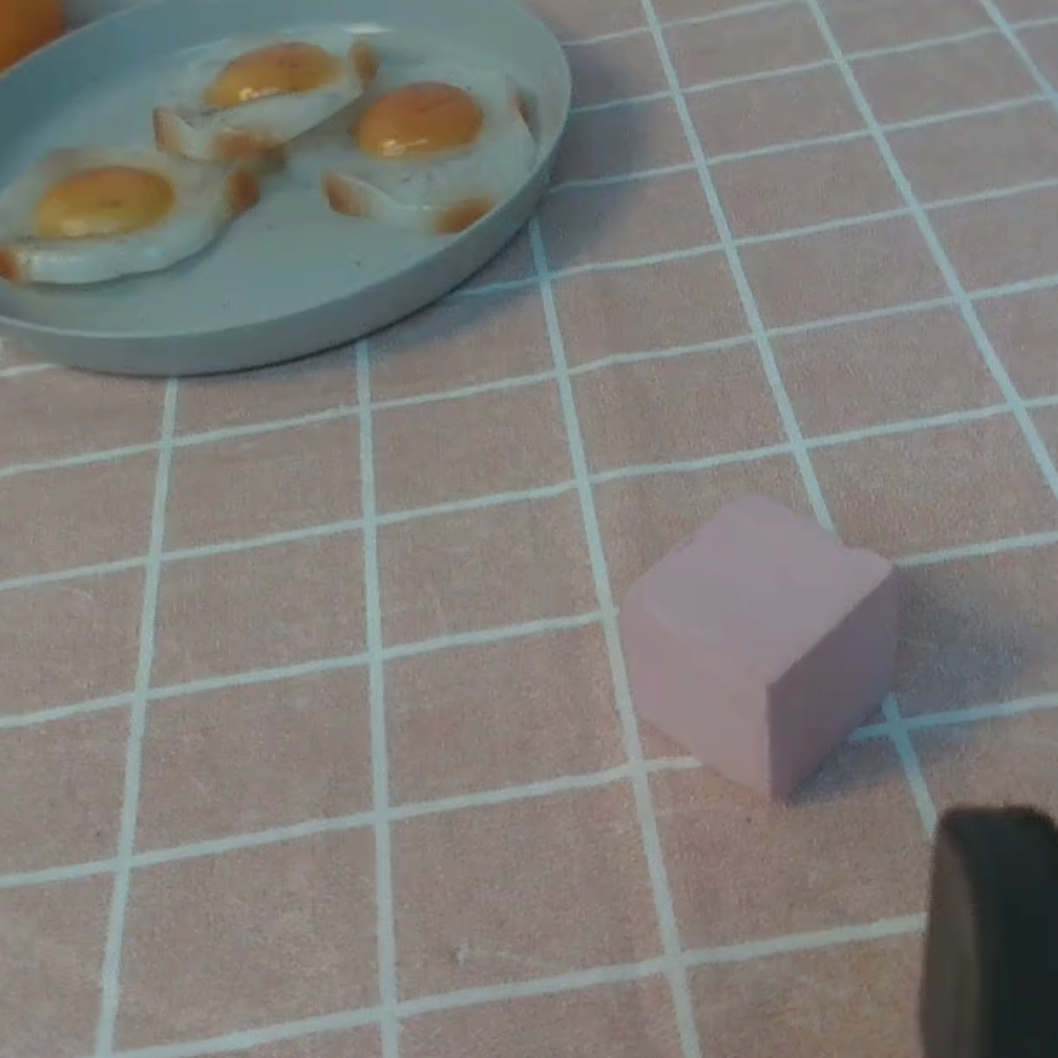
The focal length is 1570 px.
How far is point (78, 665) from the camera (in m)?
0.33
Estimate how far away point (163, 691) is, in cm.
32.3
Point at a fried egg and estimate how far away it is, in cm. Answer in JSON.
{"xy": [109, 210], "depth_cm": 44.5}
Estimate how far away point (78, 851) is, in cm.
29.7
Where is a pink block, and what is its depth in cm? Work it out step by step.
Position in the image: (764, 608)
Endpoints: (658, 562), (868, 716)
Apparent size = √((868 - 658)² + (716 - 562)²) = 260 px
Physical size ≈ 4.8 cm
Depth = focal length × physical size / apparent size = 1570 × 4.8 / 260 = 29.0 cm
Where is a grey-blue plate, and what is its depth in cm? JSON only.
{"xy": [310, 276], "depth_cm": 42.1}
